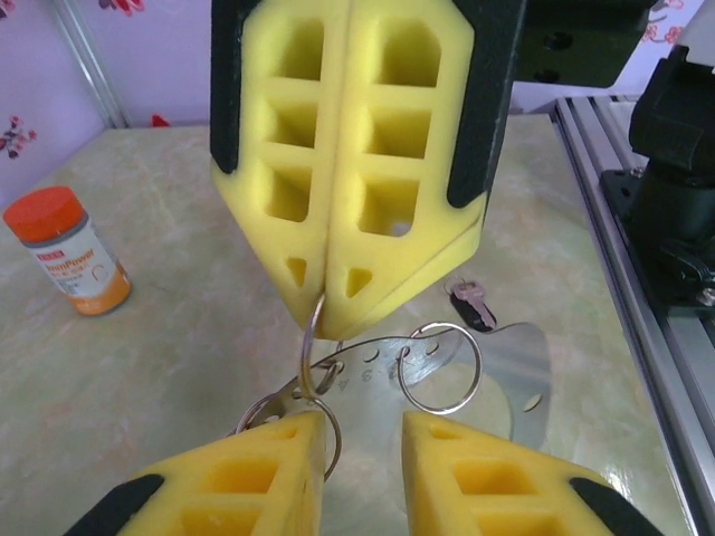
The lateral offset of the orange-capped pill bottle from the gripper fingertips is 23.8 cm left.
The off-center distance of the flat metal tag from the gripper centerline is 10.3 cm right.
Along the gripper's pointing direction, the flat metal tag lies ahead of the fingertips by 16.5 cm.
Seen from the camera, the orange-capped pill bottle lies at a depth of 35.1 cm.
